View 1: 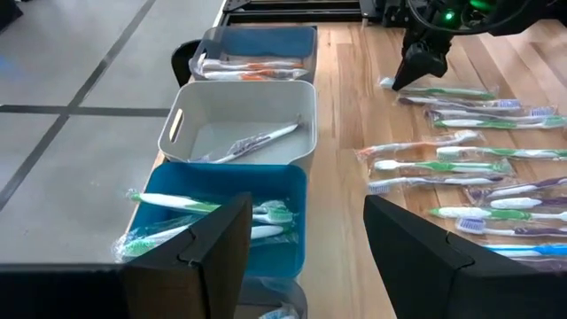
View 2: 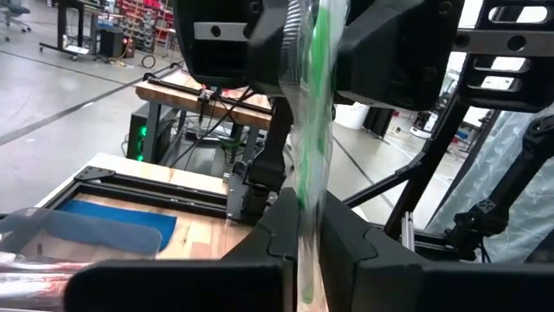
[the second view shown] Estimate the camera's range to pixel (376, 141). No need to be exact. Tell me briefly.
The camera is 522 centimeters from pixel (376, 141).
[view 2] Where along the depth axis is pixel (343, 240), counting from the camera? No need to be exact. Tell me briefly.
It's roughly 7 centimeters from the lens.
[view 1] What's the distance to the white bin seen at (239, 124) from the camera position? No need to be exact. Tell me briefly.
Depth: 47 centimeters.
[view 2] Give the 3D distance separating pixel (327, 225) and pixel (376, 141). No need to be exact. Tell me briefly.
Roughly 546 centimeters in a straight line.
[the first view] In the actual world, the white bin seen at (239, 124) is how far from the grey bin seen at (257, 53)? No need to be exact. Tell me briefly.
20 centimeters
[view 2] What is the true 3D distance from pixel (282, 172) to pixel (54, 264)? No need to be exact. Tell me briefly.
My estimate is 40 centimeters.
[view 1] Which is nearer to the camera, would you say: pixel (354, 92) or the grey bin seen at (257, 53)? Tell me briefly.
Pixel (354, 92), by the look of it.
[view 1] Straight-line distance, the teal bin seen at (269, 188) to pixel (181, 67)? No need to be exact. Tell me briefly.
I get 36 centimeters.
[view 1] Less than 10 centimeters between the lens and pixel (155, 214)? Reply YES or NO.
NO
